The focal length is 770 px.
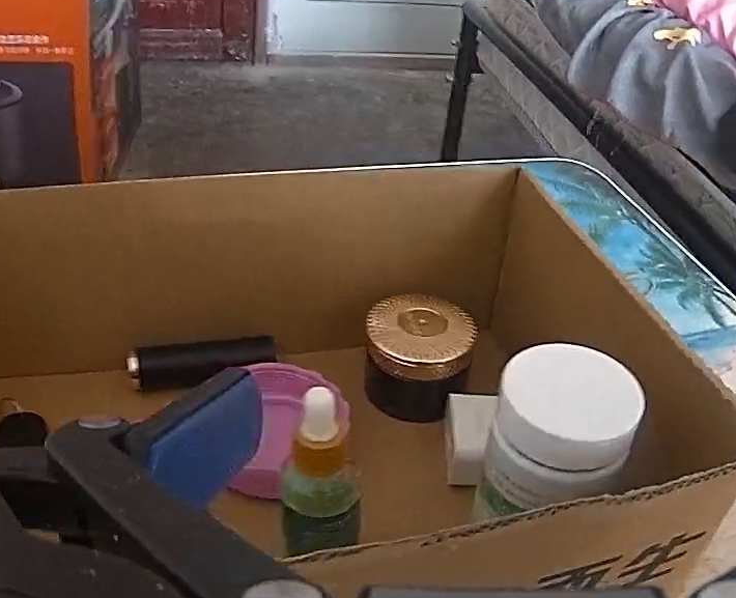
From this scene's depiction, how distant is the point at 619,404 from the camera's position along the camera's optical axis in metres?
0.27

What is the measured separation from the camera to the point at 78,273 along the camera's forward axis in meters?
0.38

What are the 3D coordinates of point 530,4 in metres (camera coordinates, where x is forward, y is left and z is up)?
(1.182, -0.258, 0.480)

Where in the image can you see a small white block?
[470,427]

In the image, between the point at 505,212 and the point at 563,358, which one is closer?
the point at 563,358

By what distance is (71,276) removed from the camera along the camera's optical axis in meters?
0.38

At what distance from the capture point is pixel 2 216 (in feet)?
1.16

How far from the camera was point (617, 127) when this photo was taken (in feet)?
3.11

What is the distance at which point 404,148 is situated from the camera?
1.78m

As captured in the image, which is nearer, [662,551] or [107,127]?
[662,551]

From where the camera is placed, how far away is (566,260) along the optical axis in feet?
1.21

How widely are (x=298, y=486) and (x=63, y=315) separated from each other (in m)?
0.18

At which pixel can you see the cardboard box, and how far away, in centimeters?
[319,256], 41.4 centimeters

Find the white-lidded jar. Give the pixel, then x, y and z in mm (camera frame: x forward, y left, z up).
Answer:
(563, 437), at (254, -65, -48)

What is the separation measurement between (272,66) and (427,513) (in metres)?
1.92

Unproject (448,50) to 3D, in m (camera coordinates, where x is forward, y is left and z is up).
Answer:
(2.187, -0.226, 0.729)

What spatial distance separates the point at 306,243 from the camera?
40.6cm

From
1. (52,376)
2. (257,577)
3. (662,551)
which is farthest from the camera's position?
(52,376)

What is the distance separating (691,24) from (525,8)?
0.41 meters

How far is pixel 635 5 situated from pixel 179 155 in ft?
3.49
